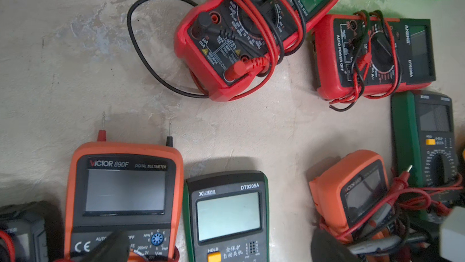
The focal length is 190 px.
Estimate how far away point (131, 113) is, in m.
0.182
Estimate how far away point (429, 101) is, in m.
0.255
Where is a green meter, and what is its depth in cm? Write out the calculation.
Pixel: (229, 217)
Endpoints: (186, 241), (268, 239)
Size in pixels = sqrt((268 - 186)^2 + (241 - 239)^2) = 82 px
Real size ≈ 8.0 cm
Depth = focal length * real size / size in pixels = 190 * 8.0 / 82 = 18.5 cm
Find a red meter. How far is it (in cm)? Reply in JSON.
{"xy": [372, 55], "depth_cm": 22.0}
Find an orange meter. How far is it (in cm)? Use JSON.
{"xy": [123, 184], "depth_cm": 14.1}
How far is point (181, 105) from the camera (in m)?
0.195
